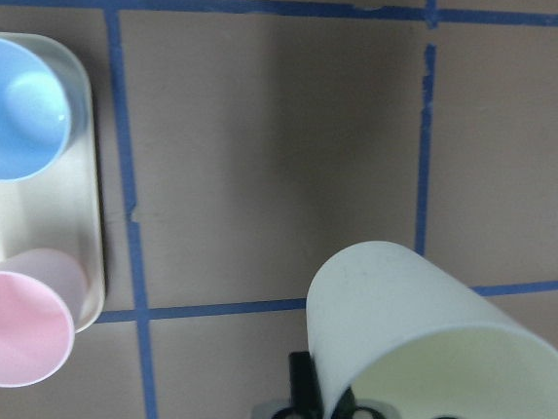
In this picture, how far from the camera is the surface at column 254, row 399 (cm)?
40.5
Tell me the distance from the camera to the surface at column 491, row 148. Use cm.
39.0
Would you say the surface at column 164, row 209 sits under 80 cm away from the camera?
Yep
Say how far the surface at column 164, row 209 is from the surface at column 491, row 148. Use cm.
28.0
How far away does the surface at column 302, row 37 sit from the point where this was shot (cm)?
34.4
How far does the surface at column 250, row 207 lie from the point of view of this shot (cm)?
36.6
